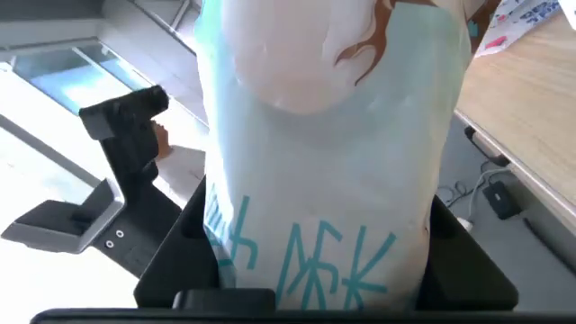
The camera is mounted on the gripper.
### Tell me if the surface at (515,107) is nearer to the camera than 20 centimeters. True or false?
False

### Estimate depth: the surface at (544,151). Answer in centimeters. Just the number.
30.9

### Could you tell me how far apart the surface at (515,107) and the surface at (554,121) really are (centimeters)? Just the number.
6.7

